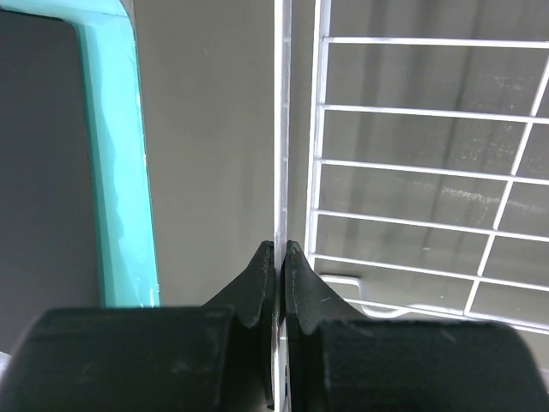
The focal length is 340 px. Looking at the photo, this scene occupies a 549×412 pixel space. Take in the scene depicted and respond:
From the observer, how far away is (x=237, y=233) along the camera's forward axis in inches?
9.62

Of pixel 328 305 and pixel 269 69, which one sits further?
pixel 269 69

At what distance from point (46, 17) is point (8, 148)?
3.92 inches

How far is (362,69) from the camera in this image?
0.586 feet

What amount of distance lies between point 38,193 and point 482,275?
0.32 meters

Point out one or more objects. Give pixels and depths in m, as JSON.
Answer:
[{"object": "teal tray", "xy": [120, 172], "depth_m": 0.245}]

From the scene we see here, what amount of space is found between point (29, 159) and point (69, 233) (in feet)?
0.21

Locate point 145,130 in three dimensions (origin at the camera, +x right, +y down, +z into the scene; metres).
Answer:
(-0.090, -0.051, 0.225)

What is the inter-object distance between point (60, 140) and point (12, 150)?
4.2cm

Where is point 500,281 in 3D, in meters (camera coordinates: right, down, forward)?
(0.142, 0.048, 0.212)

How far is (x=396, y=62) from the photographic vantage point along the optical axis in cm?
17.3

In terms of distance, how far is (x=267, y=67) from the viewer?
19.0 centimetres

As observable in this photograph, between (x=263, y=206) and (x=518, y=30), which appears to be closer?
(x=518, y=30)

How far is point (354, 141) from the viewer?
19.6 cm

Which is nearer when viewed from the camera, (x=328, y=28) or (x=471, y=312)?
(x=328, y=28)

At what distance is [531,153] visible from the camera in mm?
177

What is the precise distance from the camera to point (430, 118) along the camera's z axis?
18.1 cm

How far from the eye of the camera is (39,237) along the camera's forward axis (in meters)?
0.28
